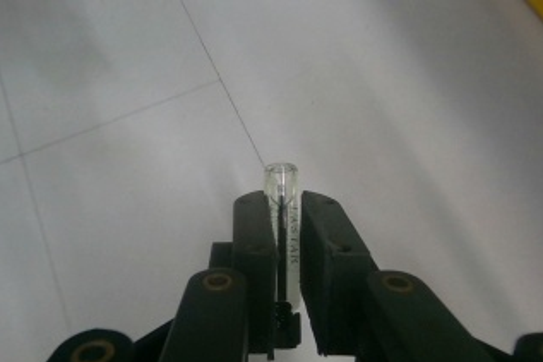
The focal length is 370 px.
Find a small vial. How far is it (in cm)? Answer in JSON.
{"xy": [281, 172], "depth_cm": 8.9}
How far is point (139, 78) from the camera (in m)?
0.170
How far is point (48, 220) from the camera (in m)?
0.150
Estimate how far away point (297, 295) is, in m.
0.087
